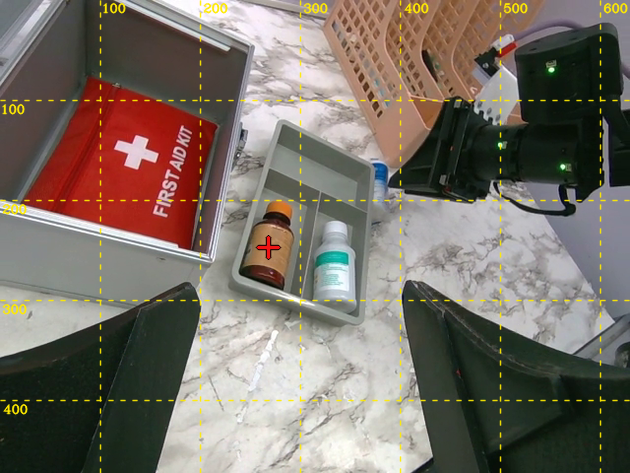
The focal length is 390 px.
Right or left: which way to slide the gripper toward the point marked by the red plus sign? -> left
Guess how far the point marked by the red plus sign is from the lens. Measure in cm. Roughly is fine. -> ~37 centimetres
